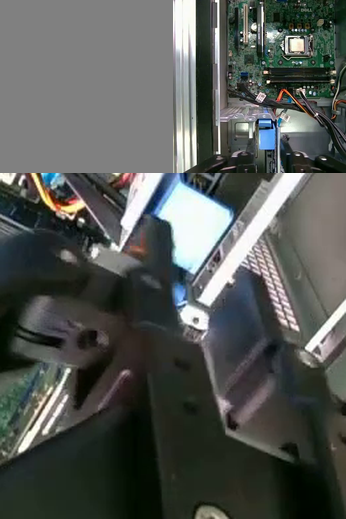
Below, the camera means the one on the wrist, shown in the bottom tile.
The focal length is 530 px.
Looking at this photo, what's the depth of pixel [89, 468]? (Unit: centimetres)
7.3 cm
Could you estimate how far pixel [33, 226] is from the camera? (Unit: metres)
0.297 m
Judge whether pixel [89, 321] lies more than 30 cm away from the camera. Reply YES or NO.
NO
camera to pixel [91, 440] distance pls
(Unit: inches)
3.0 in
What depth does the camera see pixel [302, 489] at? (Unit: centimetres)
8.8 cm
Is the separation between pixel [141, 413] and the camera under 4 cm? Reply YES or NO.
NO
